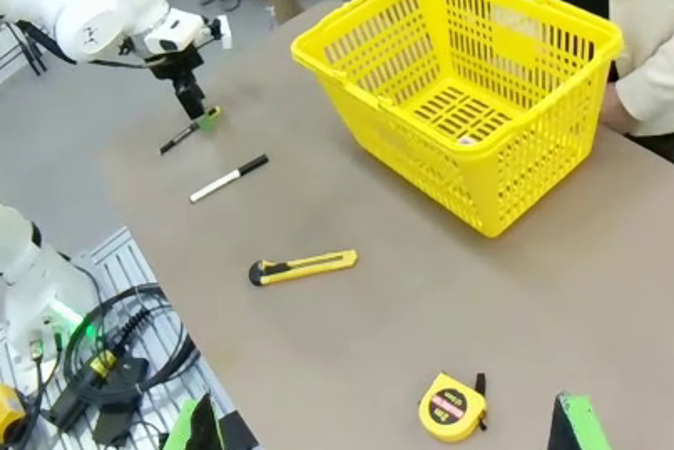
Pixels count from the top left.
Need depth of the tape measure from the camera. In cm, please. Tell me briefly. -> 57.3 cm or so.
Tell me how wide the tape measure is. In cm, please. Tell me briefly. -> Around 6.7 cm across.
